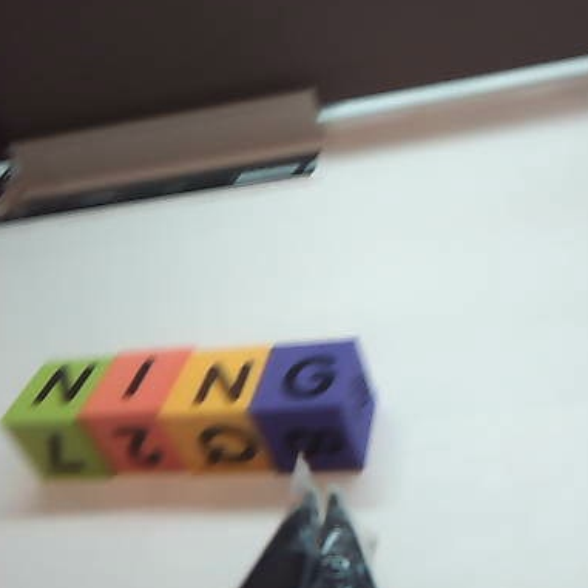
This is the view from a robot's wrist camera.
1. Where does the yellow block sit, left or right, with respect to the gripper?
left
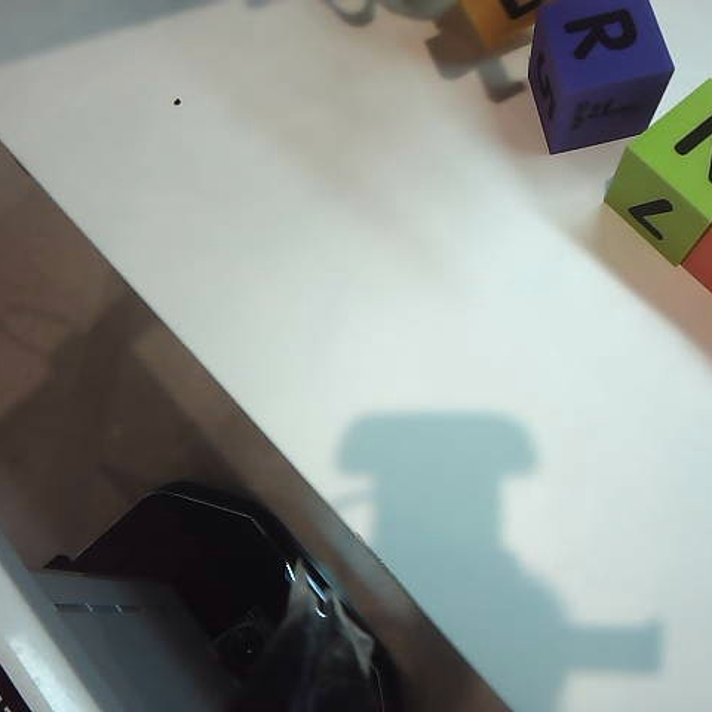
2. Where does the blue block sit, left or right, with respect to the gripper?
right
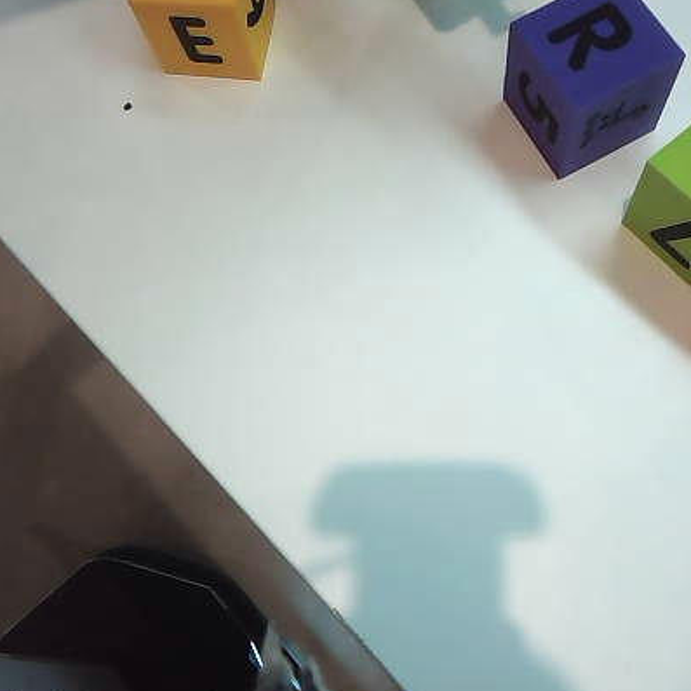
3. Where does the blue block at (594,61) sit, left or right, with respect to the gripper?
right
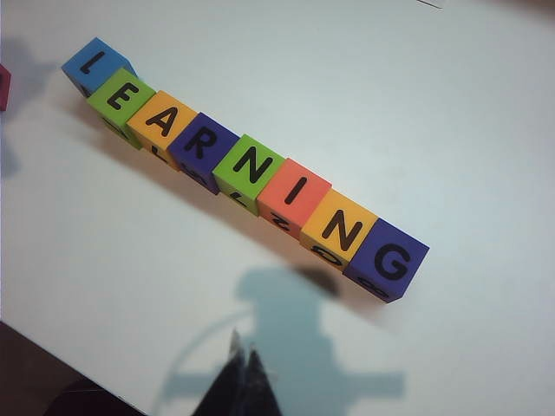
4. Where does the blue block at (89,68) sit, left or right, with respect to the gripper?
left
